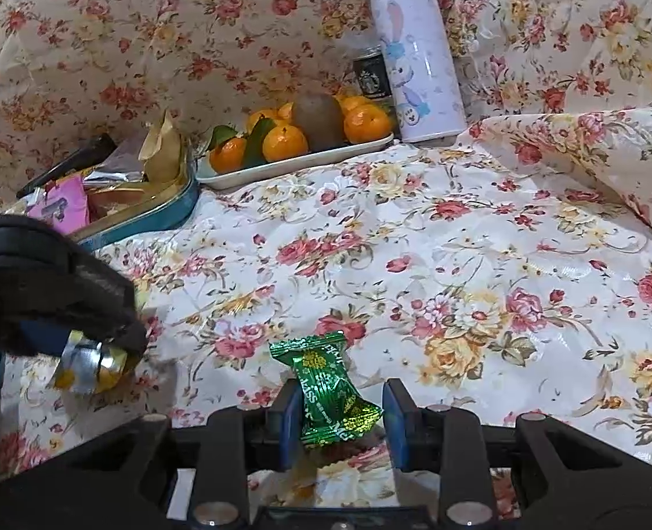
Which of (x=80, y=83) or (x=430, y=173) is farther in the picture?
(x=80, y=83)

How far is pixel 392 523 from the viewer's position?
5.3 centimetres

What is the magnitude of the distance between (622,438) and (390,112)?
0.352 meters

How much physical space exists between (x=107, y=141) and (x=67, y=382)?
0.335m

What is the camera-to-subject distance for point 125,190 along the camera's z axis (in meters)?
0.357

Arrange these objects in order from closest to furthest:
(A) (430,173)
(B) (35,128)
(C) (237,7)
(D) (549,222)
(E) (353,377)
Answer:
(E) (353,377)
(D) (549,222)
(A) (430,173)
(C) (237,7)
(B) (35,128)

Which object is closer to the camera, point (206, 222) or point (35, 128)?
point (206, 222)

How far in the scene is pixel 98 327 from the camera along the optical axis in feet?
0.553

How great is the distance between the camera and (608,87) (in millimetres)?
230

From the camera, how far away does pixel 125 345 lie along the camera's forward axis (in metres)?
0.196

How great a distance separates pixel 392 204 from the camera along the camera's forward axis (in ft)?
1.004

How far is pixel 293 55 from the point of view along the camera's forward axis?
43.8 centimetres

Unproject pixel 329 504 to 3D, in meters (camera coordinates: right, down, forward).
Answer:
(0.000, 0.086, 0.140)

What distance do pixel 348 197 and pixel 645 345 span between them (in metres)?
0.226

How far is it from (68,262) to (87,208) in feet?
0.864

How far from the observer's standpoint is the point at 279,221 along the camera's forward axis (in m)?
0.317

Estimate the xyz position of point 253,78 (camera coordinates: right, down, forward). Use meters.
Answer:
(-0.083, -0.210, 0.452)
